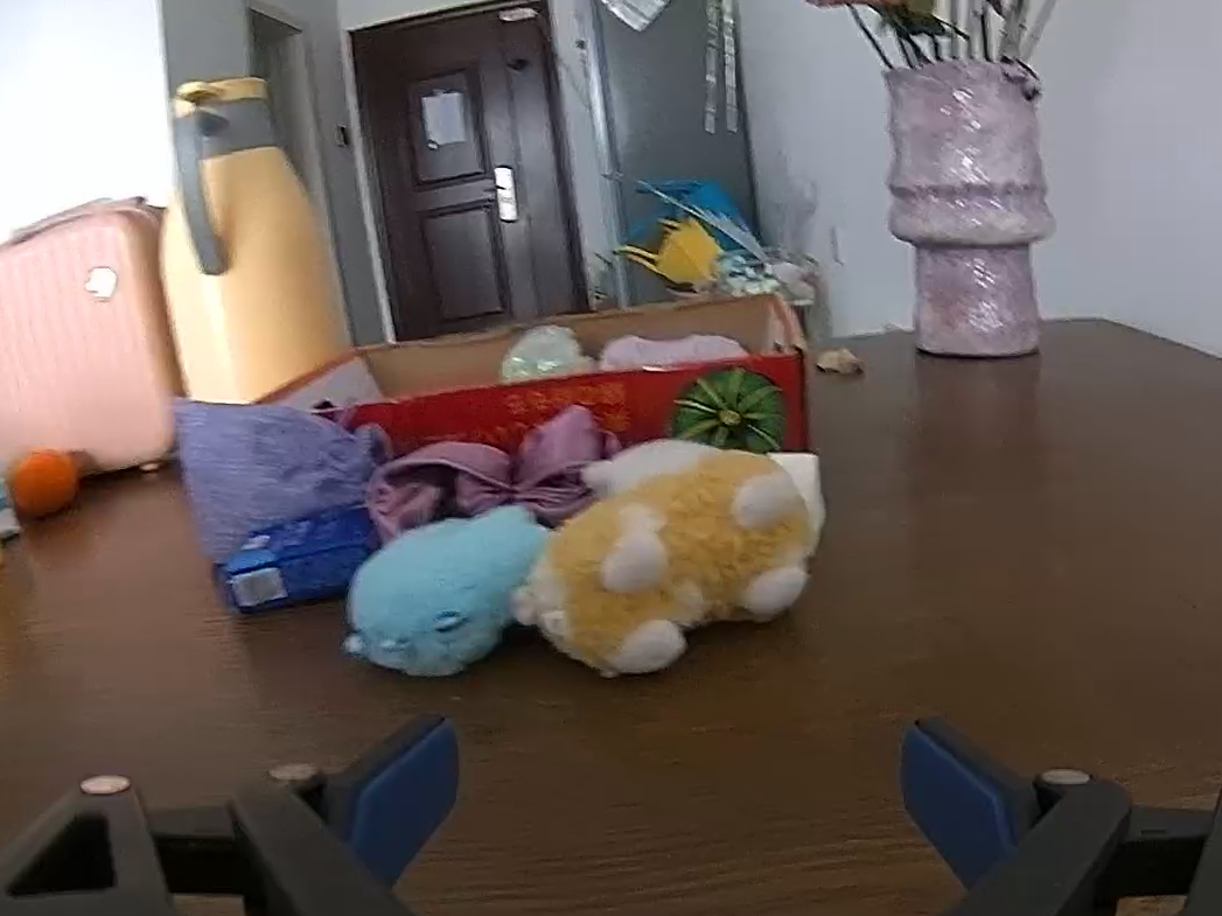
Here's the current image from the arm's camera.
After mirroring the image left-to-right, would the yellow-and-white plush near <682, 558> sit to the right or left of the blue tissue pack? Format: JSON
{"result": "left"}
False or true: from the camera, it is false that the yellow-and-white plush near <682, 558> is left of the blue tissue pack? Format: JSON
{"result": "true"}
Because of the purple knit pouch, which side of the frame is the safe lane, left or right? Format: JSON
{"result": "right"}
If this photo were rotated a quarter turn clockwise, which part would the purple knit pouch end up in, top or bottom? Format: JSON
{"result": "top"}
